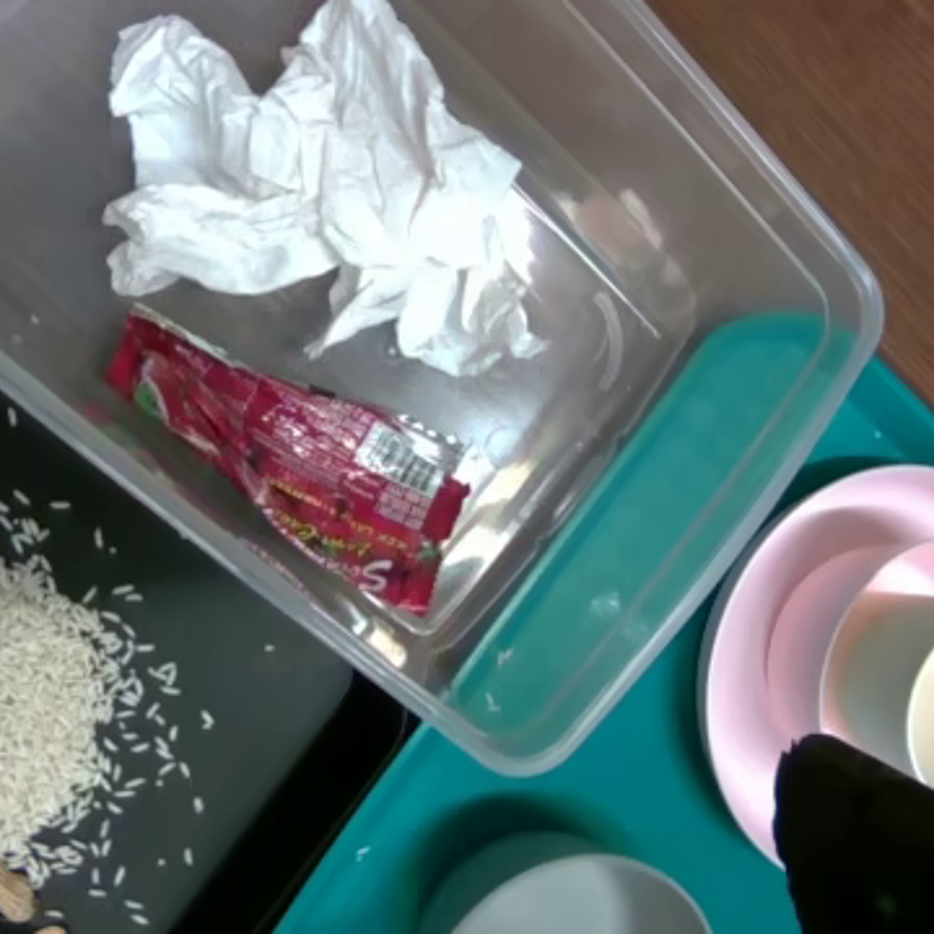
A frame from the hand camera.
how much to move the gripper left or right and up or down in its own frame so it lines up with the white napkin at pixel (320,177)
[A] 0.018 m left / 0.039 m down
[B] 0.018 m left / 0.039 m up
[B] 0.018 m left / 0.039 m up
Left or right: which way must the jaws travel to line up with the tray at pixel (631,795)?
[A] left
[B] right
[B] right
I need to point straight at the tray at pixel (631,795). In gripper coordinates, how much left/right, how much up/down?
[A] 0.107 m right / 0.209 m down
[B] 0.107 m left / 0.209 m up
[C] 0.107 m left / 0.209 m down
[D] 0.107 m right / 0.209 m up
[A] 0.107 m right / 0.209 m down
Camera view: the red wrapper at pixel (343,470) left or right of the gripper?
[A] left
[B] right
[A] left
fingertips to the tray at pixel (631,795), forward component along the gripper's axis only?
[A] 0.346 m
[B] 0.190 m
[B] 0.190 m
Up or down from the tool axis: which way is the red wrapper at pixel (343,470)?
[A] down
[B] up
[A] down
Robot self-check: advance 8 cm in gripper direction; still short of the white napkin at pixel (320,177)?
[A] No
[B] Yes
[B] Yes
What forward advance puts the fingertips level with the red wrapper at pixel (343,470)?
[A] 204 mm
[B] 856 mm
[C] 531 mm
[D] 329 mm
[A] 204 mm
